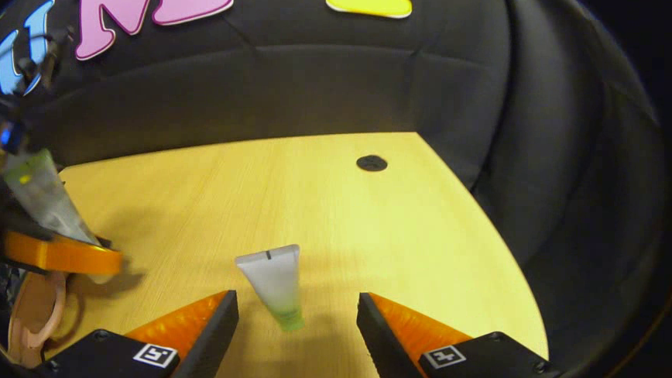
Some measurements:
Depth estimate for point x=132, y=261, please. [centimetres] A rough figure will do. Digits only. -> 24
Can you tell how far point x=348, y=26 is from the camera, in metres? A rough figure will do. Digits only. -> 0.36
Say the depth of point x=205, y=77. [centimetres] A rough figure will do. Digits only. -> 38
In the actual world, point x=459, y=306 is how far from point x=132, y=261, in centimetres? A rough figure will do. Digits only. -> 41
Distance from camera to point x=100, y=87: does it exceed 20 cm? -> yep
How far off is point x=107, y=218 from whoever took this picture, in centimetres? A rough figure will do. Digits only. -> 30
